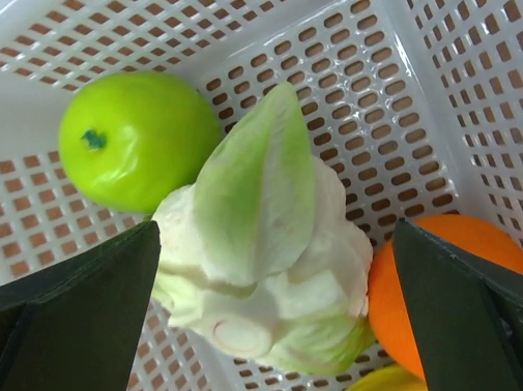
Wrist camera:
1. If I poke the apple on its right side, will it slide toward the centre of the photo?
no
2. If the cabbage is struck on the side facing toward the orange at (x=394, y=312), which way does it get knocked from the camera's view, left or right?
left
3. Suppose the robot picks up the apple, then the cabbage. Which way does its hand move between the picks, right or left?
right
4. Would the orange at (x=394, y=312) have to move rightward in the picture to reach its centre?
no
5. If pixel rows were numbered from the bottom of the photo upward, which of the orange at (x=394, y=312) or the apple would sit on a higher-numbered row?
the apple
